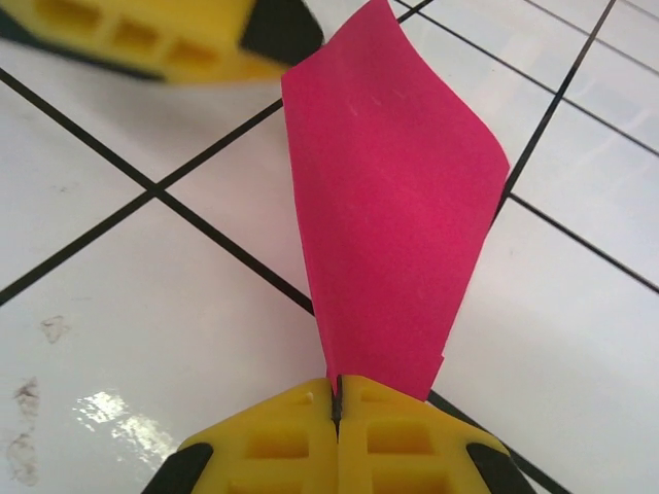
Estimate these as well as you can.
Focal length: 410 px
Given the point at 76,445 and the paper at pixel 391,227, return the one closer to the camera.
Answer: the point at 76,445
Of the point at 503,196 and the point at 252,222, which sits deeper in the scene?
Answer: the point at 503,196
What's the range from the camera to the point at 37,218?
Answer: approx. 12.1 centimeters
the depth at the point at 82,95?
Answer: approx. 15.1 centimeters
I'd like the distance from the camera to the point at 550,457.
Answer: approx. 11.9 centimeters
